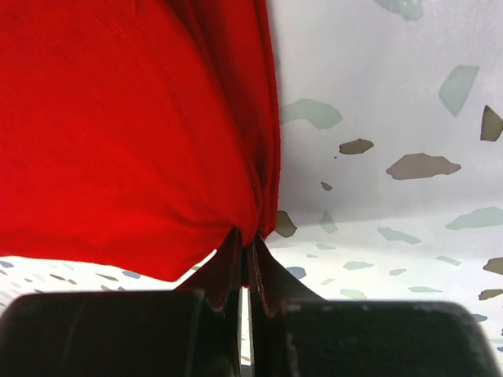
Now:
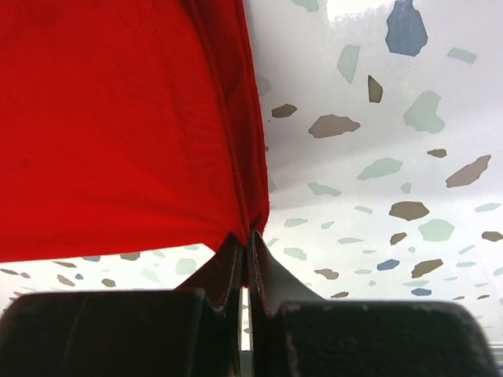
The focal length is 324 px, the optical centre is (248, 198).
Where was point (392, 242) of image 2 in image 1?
[482, 297]
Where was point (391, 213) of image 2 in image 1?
[486, 267]
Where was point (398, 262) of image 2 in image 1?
[486, 317]
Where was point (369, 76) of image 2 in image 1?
[487, 107]
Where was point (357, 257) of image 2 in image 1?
hidden
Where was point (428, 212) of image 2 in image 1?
out of view
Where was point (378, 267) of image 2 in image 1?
hidden
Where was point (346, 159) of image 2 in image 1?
[434, 205]
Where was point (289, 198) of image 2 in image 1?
[353, 241]
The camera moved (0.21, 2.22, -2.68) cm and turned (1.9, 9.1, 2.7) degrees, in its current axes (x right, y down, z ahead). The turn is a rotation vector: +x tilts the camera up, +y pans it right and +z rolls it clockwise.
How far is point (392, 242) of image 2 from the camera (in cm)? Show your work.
In image 1: (482, 297)
Lens distortion: small
Without the rotation = (482, 297) rotated by (-1.9, -9.1, -2.7) degrees = (417, 290)
Shift in y = 290 - 242 = 48 px
Pixels from centre = 290 - 198 = 92 px
Depth = (focal length × move down - pixels from centre × move ahead) / shift = (324 × 2.22 - 92 × (-2.68)) / 48 = (719.28 - (-246.56)) / 48 = 965.84 / 48 = 20.1 cm
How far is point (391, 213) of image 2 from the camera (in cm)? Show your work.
In image 1: (486, 267)
Lens distortion: small
Without the rotation = (486, 267) rotated by (-1.9, -9.1, -2.7) degrees = (419, 262)
Shift in y = 262 - 213 = 49 px
Pixels from centre = 262 - 198 = 64 px
Depth = (focal length × move down - pixels from centre × move ahead) / shift = (324 × 2.22 - 64 × (-2.68)) / 49 = (719.28 - (-171.52)) / 49 = 890.8 / 49 = 18.2 cm
